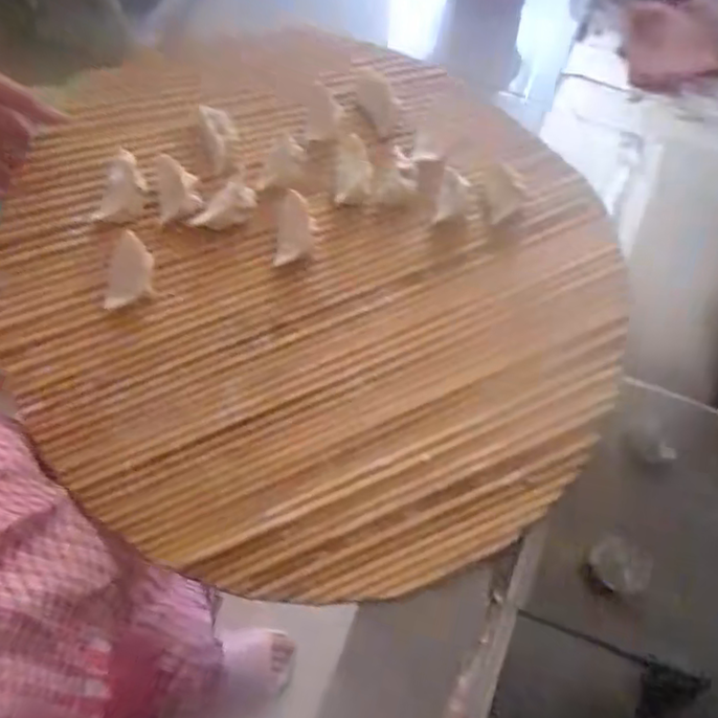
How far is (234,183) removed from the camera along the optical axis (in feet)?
1.919

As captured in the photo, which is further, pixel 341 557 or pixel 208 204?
pixel 208 204

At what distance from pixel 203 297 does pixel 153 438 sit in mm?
122

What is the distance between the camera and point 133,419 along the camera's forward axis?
0.532 meters

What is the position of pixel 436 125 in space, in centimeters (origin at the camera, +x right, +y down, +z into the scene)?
(7.4, -22.3, 65.2)

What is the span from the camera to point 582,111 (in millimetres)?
708

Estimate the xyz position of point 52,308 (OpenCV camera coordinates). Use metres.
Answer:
(-0.240, -0.040, 0.536)

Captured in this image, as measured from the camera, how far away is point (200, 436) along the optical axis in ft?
1.765

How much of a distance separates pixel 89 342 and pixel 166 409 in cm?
8.0

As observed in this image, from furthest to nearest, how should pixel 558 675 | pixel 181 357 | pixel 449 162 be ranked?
pixel 449 162 → pixel 181 357 → pixel 558 675

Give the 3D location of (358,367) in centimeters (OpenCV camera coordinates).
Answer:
(0.0, 0.7, 56.2)

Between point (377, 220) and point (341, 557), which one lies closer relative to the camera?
point (341, 557)

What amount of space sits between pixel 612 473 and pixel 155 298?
1.277 feet

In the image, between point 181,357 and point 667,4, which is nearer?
point 181,357

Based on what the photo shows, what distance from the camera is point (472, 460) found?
1.767 feet

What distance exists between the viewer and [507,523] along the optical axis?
1.713 ft

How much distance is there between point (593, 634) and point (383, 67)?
532 mm

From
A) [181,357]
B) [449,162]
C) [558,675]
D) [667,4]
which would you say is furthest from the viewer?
[667,4]

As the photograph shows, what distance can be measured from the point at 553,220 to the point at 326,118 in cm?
22.7

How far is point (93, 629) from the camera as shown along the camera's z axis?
46.5 cm

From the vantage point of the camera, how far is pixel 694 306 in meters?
0.651

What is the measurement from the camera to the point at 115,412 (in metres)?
0.531

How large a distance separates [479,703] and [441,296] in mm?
318
